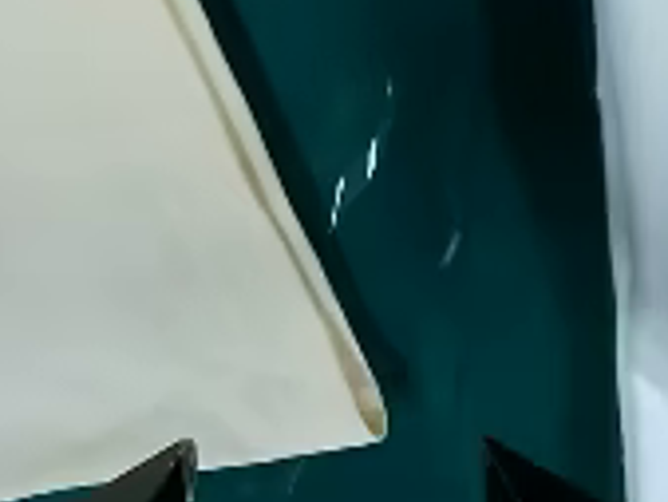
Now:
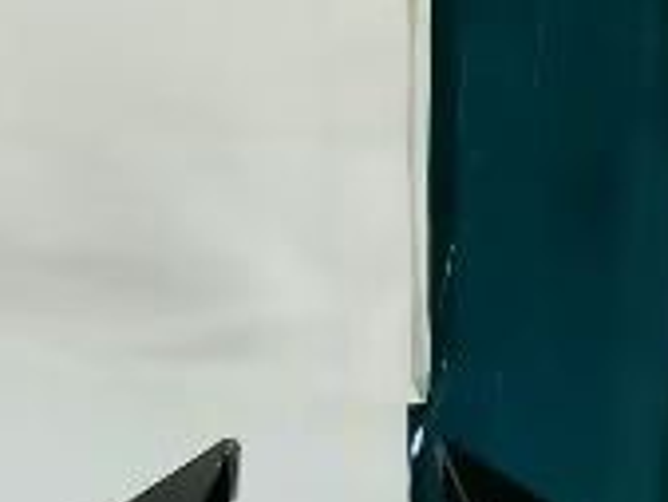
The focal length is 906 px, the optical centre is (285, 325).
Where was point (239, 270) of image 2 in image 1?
out of view
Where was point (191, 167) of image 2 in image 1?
out of view
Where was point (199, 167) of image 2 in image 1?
out of view
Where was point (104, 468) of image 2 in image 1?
out of view
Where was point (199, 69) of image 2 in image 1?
out of view
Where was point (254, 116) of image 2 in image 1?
out of view
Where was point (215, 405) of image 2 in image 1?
out of view
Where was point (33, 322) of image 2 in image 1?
out of view
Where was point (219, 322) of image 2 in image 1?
out of view
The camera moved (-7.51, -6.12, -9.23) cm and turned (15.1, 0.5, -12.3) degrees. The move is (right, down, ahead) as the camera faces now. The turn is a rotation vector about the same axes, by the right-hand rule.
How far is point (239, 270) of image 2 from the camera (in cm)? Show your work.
Match in image 1: out of view, so can't triangulate
Depth by eye ≈ 27.7 cm
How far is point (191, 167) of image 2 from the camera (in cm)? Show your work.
Match in image 1: out of view, so can't triangulate
Depth by eye ≈ 26.8 cm
